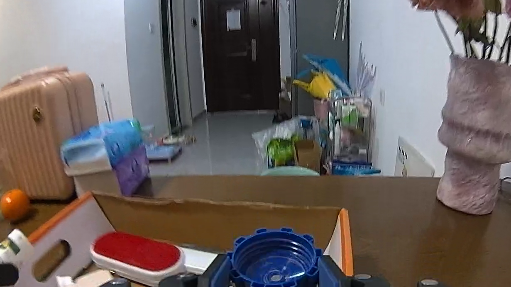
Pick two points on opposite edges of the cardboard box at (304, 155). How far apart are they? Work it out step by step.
Actual span ≈ 20.6 cm
Endpoints: (294, 155), (321, 155)
Apparent span = 321 - 294 = 27 px
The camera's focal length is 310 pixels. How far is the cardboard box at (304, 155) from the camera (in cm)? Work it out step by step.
Distance from the camera = focal length * actual span / apparent span = 310 * 20.6 / 27 = 236.5 cm
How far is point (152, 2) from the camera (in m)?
2.640
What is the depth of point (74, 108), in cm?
46.0
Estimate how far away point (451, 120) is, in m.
0.399
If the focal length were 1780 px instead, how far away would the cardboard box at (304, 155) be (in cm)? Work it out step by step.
Distance from the camera = focal length * actual span / apparent span = 1780 * 20.6 / 27 = 1358.1 cm
